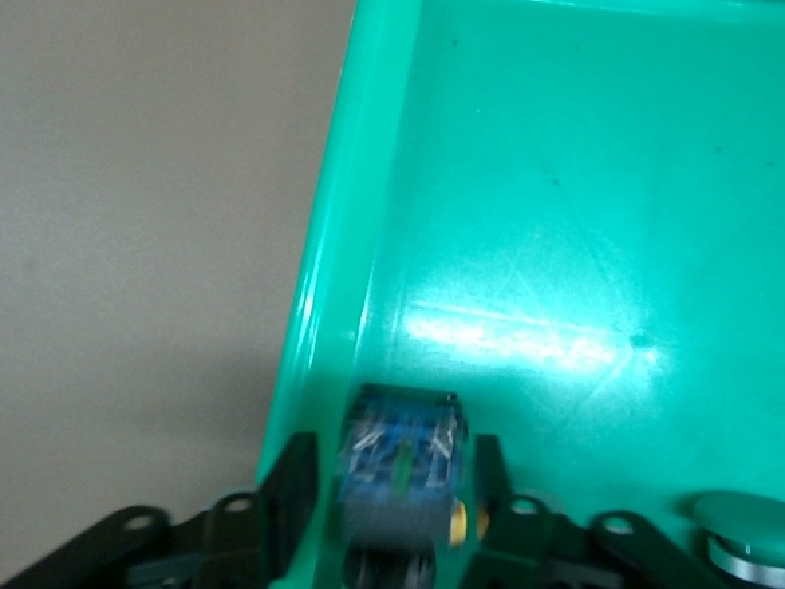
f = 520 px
Operator: In the displayed image, does the green tray at pixel (584, 216) lie down or up relative to the green button at pixel (772, 528)?
Robot: up
Operator: Toward which side of the frame must the green button at pixel (772, 528) be moved to get to the green tray at pixel (584, 216)? Say left or right.
Robot: left
